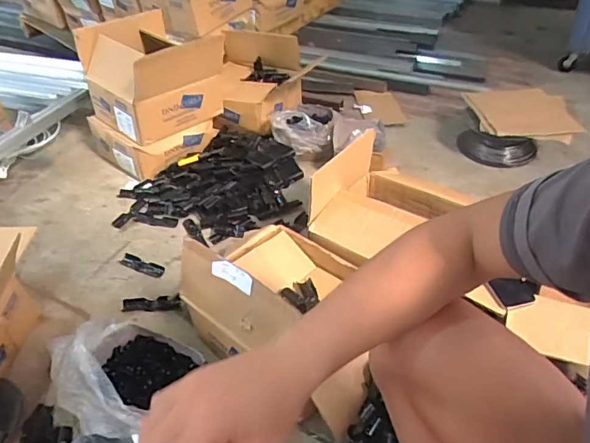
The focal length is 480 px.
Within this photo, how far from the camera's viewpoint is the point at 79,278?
118.7cm

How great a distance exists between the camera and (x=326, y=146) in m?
1.493

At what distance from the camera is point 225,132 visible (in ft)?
5.380

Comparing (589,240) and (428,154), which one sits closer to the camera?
(589,240)

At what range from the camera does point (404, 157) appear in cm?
150.4

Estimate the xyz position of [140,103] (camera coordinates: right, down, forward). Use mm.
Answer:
(-428, -325, 1326)

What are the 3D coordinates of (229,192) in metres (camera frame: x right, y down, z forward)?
(-0.180, -0.081, 1.330)

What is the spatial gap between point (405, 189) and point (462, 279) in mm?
771

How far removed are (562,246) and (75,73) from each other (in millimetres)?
1671

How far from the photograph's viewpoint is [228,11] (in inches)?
69.24

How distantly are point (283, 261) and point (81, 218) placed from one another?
0.660 meters

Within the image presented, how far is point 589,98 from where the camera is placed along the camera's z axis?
1.661m

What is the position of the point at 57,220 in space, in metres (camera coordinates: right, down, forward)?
(-0.666, -0.003, 1.348)

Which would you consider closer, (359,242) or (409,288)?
(409,288)

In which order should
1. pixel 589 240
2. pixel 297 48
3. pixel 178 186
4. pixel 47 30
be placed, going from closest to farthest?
pixel 589 240
pixel 178 186
pixel 297 48
pixel 47 30

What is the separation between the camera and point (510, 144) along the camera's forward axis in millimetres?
1478

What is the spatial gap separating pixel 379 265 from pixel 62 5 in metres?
2.073

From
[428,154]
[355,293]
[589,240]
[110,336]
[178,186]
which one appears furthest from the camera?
[428,154]

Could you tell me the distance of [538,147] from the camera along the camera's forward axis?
1463mm

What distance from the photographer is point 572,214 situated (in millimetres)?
355

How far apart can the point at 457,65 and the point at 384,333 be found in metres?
1.932

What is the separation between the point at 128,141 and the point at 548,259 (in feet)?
4.096

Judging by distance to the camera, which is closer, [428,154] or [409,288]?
[409,288]
